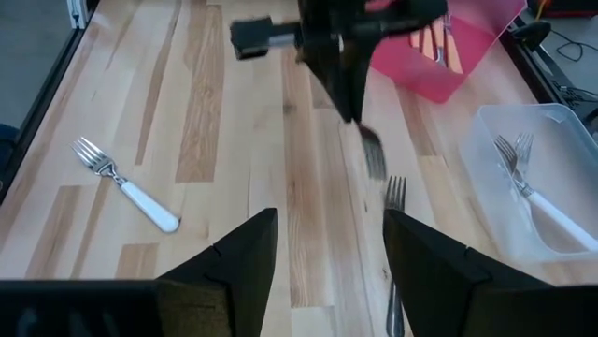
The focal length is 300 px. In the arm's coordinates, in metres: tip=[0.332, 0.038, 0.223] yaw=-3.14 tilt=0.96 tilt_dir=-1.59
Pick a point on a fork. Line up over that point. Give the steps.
Fork: pixel (94, 158)
Going straight down, the gripper lands at: (306, 319)
Offset right in the image ≈ -0.263 m
Offset up in the image ≈ 0.172 m
Image right, in the arm's axes = (cos(yaw), sin(yaw)) = (cos(-3.14), sin(-3.14)) = (-1.000, -0.002)
Image up, in the arm's axes = (-sin(yaw), cos(yaw)) = (0.002, -1.000)
Move = offset right × image right + offset up × image up = -0.263 × (-1.000, -0.002) + 0.172 × (0.002, -1.000) = (0.263, -0.171) m
Target = tip + move = (0.332, 0.038) + (0.263, -0.171) = (0.595, -0.133) m
Distance to move = √(0.263² + (-0.171)²) = 0.314 m
Already lined up (within 0.02 m)? 0.314 ≥ 0.02, so no
